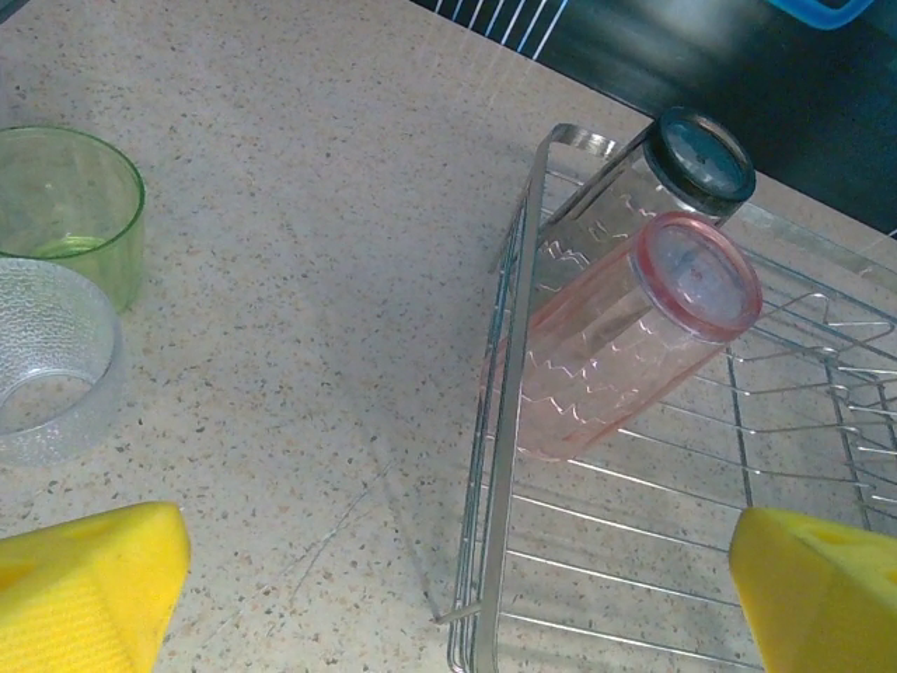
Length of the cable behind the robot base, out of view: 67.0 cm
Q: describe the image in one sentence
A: A wrist camera view of a speckled countertop with a metal wire dish rack holding two upside-down clear tumblers, one pinkish and one dark teal, and a green and a clear cup off to the left.
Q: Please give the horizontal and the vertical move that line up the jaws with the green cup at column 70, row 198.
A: Left: 20.0 cm / up: 1.0 cm.
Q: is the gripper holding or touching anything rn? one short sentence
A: No, the yellow gripper fingers are open and empty.
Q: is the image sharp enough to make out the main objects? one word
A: Yes
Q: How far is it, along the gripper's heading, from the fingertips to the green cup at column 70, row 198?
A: Around 20.9 cm.
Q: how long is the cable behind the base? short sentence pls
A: The cable behind the base is 67.0 cm long.
